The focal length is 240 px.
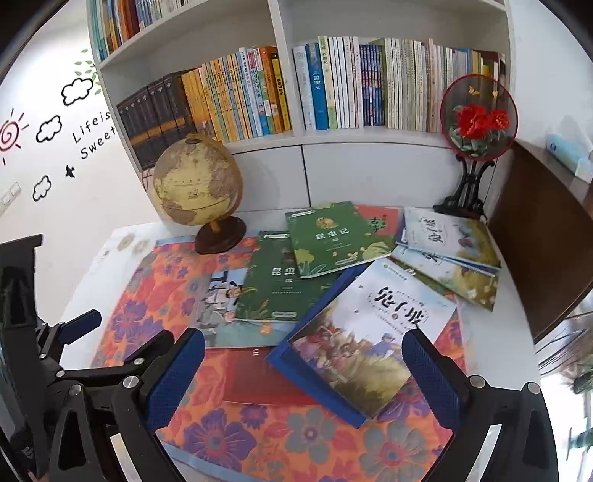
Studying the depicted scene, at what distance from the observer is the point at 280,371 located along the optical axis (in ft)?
0.96

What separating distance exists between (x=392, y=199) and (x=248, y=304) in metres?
0.41

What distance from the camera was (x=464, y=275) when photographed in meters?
0.36

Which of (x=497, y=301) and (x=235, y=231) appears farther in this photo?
(x=235, y=231)

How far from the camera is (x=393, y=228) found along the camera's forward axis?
485 millimetres

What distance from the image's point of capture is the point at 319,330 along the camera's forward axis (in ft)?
1.06

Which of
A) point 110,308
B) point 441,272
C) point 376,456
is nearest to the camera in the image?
point 376,456

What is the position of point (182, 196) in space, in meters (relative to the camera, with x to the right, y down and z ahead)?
(-0.206, -0.084, 0.390)

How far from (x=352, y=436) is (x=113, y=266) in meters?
0.77

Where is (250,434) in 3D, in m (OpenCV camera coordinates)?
(-0.065, 0.261, 0.236)

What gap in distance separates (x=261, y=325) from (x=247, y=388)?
0.341ft

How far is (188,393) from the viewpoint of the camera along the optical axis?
286 millimetres

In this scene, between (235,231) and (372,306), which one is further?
(235,231)

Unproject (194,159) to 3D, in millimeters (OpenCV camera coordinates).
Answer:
(-184, -150, 381)

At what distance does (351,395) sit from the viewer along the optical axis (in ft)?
0.83

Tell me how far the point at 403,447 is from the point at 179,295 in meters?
0.48

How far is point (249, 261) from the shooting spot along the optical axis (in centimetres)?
47.4

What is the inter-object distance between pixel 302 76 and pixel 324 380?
56.0cm

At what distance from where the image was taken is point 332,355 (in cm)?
29.7

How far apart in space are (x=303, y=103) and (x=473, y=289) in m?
0.51

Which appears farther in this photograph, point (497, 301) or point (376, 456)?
point (497, 301)

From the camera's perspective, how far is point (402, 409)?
229 mm

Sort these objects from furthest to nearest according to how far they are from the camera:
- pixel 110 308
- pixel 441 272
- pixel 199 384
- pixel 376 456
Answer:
1. pixel 110 308
2. pixel 441 272
3. pixel 199 384
4. pixel 376 456
